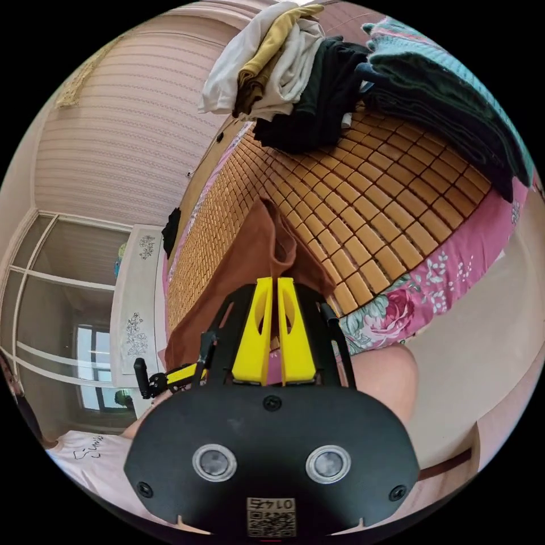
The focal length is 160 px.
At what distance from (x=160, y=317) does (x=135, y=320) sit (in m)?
0.25

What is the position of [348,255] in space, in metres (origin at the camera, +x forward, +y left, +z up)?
(0.187, -0.094, 0.029)

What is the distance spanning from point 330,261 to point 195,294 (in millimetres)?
574

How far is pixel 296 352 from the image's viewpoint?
6.7cm

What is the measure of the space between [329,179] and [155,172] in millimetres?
1954

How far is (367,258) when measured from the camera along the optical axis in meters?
0.17

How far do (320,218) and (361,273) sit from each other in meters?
0.10

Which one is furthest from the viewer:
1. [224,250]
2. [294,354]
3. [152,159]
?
[152,159]

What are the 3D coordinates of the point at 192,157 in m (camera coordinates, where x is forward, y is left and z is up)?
(1.264, 0.864, 1.269)

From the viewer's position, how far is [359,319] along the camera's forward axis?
0.17 meters

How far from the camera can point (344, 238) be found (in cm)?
19.2

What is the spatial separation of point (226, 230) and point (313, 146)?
33.9cm

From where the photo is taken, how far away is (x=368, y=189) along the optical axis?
170mm

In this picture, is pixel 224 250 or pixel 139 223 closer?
pixel 224 250

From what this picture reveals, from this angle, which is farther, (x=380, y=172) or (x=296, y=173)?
(x=296, y=173)

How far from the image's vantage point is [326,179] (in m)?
0.22

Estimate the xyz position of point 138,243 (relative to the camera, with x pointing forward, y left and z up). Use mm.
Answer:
(1435, 1574, 406)

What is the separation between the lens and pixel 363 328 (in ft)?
0.55

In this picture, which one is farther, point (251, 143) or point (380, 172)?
point (251, 143)

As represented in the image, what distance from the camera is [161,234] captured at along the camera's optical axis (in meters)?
1.68

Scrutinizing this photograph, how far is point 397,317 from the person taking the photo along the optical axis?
0.476ft

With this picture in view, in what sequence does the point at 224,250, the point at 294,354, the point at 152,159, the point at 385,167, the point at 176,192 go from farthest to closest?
the point at 176,192 > the point at 152,159 > the point at 224,250 > the point at 385,167 > the point at 294,354

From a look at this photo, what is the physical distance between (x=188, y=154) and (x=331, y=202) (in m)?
1.83
